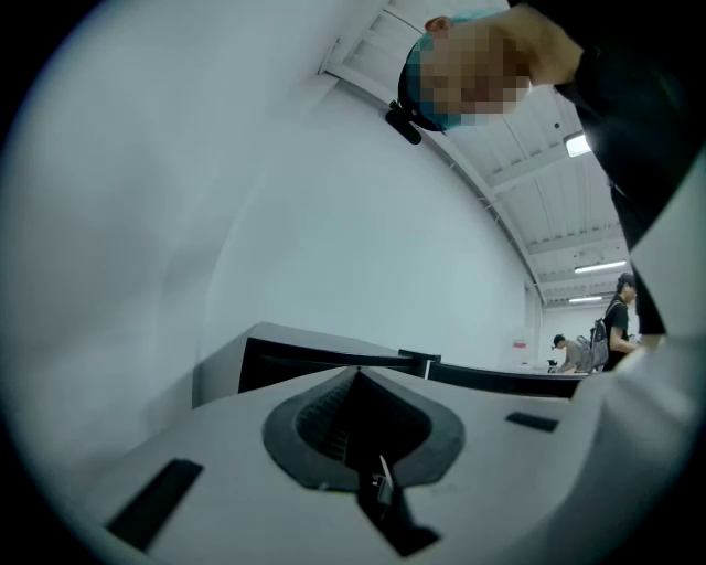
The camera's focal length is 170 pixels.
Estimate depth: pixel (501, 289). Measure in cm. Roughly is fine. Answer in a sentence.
The distance between the lens and pixel (501, 289) is 166 centimeters.
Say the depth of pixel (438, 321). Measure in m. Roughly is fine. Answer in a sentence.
From the viewpoint of this photo, pixel (438, 321) is 0.96 meters away.
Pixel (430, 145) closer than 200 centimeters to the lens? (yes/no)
yes
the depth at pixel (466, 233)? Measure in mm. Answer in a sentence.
Pixel (466, 233) has a depth from the camera of 1288 millimeters.
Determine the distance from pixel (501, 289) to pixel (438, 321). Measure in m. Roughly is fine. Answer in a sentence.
The direct distance between pixel (501, 289) and pixel (438, 321) works out to 1.46 meters.
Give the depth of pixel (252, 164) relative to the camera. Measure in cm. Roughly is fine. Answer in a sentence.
In camera coordinates, pixel (252, 164) has a depth of 50 centimeters.
